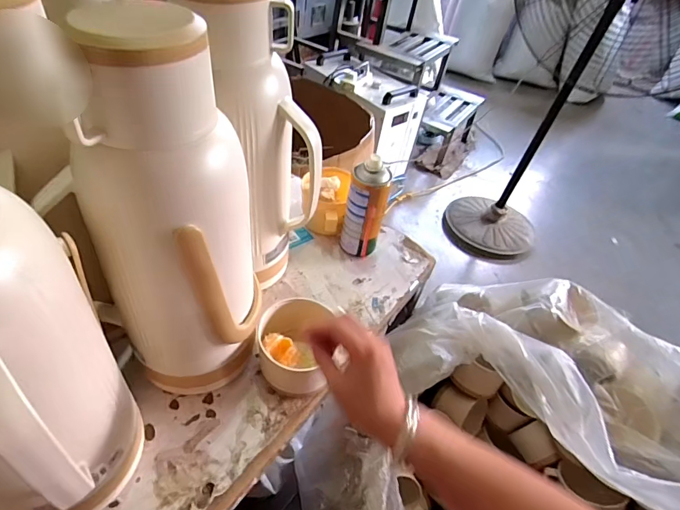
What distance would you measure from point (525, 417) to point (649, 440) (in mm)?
196

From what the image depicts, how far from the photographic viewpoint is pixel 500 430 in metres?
0.90

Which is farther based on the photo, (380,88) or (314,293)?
(380,88)

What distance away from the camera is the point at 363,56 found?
256.7cm

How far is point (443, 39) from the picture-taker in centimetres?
237.9

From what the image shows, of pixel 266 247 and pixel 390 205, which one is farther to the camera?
pixel 390 205

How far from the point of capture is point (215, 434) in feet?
1.65

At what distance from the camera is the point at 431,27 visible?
248.0cm

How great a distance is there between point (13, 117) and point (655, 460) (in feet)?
3.04

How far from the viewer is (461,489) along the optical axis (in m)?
0.36

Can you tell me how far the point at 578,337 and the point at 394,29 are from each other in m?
2.12

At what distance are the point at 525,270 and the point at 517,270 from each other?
0.150 ft

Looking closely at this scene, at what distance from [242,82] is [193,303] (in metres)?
0.24

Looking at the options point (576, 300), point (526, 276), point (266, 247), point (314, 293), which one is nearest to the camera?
point (266, 247)

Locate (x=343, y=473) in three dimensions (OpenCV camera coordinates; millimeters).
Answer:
(5, 348, 677)

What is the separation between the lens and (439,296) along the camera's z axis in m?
0.84

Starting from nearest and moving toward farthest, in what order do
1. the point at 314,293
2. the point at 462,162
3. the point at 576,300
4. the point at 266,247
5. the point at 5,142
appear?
the point at 5,142 → the point at 266,247 → the point at 314,293 → the point at 576,300 → the point at 462,162

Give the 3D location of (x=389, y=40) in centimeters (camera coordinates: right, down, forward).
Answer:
(27.0, -119.1, 236.5)

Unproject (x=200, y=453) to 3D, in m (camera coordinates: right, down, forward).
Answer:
(-0.164, 0.233, 0.485)

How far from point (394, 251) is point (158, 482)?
510mm

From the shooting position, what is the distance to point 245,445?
49.9 centimetres

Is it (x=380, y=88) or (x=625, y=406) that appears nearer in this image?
(x=625, y=406)

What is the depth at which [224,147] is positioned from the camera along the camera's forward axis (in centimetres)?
37.0
